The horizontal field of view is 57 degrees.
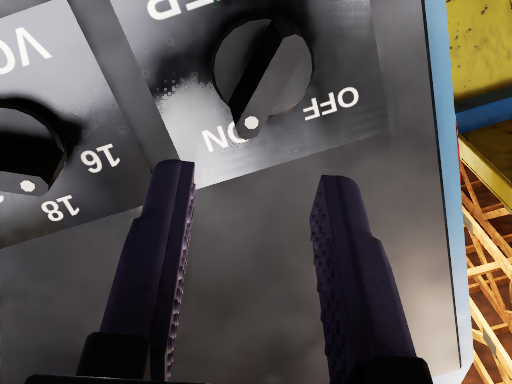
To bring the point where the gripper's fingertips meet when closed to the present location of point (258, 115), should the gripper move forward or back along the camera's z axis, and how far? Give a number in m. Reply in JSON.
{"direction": "forward", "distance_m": 0.043}

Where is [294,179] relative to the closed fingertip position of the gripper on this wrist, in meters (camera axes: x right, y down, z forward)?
(0.019, -0.006, 0.097)

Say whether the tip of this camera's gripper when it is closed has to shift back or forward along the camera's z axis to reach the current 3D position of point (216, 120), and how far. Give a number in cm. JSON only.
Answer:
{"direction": "forward", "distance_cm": 7.7}

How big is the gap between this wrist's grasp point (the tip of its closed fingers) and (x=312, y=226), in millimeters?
19

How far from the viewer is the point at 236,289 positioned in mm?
262

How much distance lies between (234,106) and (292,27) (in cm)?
3.7

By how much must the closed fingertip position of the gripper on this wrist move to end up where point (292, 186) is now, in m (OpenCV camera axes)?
(0.018, -0.002, 0.099)

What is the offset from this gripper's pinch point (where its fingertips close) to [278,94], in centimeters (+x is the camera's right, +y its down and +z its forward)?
(0.8, -3.5, 4.0)

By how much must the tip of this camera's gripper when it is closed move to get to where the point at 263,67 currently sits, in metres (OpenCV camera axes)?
(0.003, -0.044, 0.038)

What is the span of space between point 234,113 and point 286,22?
3.8 centimetres

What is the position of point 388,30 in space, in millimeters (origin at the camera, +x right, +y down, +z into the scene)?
(54, -66, 194)

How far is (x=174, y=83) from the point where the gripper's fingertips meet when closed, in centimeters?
8.7

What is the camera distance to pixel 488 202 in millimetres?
6638

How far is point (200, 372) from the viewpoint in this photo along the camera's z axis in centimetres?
29.6

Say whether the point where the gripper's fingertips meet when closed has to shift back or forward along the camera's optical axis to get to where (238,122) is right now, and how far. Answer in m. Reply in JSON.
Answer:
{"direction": "forward", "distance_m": 0.044}

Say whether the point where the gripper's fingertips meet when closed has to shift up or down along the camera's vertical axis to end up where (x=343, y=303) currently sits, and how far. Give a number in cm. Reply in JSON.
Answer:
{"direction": "down", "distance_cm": 2.3}

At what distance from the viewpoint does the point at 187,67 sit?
194 mm

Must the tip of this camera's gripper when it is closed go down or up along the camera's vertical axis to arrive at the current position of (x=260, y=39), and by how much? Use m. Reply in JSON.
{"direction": "up", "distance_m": 0.058}

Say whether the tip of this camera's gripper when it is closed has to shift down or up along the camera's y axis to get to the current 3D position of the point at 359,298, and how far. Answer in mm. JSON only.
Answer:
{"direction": "down", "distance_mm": 22}

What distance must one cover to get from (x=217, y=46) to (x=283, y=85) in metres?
0.034
